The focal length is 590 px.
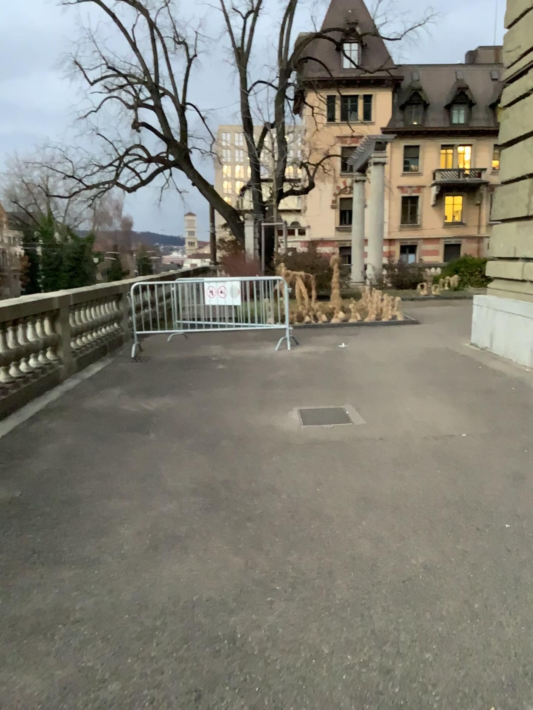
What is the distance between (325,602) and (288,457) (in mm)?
1887

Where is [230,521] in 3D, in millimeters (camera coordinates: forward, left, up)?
(3328, 197, -984)

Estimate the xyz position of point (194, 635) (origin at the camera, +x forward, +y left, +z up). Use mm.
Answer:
(2326, 280, -1137)

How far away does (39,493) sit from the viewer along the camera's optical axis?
12.6 ft

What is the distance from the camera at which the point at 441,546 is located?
2.92 metres

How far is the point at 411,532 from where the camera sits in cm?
308

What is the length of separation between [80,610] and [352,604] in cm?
116

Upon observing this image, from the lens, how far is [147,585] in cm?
270

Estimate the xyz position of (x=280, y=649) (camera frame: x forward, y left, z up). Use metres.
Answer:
(2.22, -0.06, -1.14)

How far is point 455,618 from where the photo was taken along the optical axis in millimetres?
2354

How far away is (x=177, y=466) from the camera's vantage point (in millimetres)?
4277

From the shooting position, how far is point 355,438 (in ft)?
15.5

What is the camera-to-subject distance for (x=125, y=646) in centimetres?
228

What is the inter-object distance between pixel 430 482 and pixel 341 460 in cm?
71

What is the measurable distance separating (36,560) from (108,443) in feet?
6.19

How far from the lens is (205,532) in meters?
3.20
